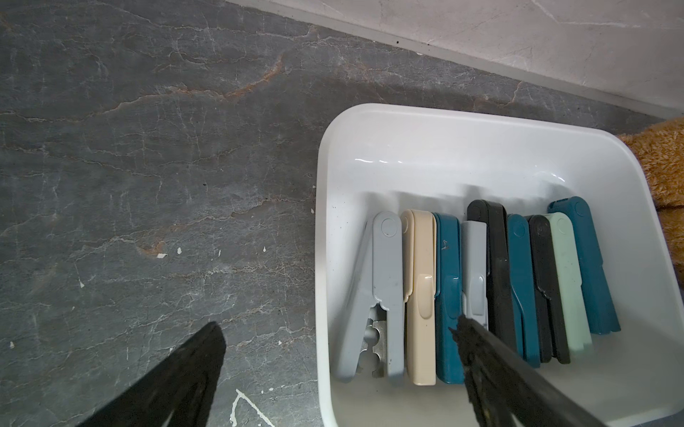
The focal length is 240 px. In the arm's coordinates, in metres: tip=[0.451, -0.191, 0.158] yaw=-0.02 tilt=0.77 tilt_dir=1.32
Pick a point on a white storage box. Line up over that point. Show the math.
White storage box: pixel (402, 157)
Where the gripper would land: (319, 315)
Offset right in the image ≈ 0.097 m
Offset up in the image ≈ 0.143 m
Image right, in the arm's axes = (cos(yaw), sin(yaw)) = (cos(-0.02), sin(-0.02)) = (1.000, -0.020)
Image up, in the arm's axes = (-sin(yaw), cos(yaw)) = (0.020, 1.000)
Move = offset right × image right + offset up × image up = 0.097 × (1.000, -0.020) + 0.143 × (0.020, 1.000) = (0.100, 0.141) m
Goal = tip + move = (0.451, -0.191) + (0.100, 0.141) = (0.551, -0.050) m
Length of the move = √(0.100² + 0.141²) = 0.173 m
Lined up already (within 0.02 m)? 0.173 ≥ 0.02, so no
